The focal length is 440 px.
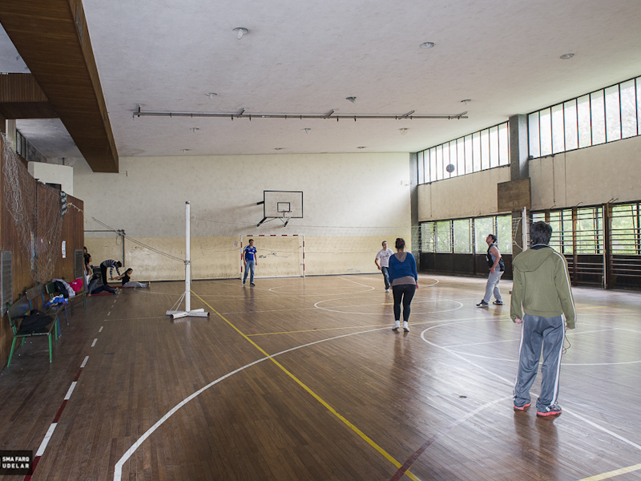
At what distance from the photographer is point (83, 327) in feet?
26.9

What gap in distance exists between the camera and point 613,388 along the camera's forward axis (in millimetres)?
4311

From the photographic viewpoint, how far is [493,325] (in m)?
7.55

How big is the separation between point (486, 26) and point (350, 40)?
8.20ft

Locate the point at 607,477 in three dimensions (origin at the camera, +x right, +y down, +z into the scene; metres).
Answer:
(1.79, 1.47, 2.72)

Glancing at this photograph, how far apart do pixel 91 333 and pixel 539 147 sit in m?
14.5

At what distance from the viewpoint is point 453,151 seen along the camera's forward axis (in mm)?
18833

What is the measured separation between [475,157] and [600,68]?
6.88 metres

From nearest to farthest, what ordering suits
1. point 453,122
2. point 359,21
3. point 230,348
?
point 230,348, point 359,21, point 453,122

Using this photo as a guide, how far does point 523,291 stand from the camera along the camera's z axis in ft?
12.5

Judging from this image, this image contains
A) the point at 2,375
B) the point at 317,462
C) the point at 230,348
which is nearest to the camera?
the point at 317,462

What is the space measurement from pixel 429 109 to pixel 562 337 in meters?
11.0

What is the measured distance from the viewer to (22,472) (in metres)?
2.90

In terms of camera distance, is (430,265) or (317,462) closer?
(317,462)

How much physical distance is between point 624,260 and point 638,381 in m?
9.77

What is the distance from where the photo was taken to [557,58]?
9865 mm

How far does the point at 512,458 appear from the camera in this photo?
299 cm

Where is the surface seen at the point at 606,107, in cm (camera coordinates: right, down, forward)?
(828, -384, 1268)

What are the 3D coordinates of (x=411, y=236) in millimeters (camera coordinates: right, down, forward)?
(4383, -211, 21085)

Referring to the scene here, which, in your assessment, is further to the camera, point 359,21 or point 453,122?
point 453,122

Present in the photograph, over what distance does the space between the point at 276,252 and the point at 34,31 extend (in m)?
13.8

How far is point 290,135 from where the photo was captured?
1554 cm

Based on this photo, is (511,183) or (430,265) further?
(430,265)
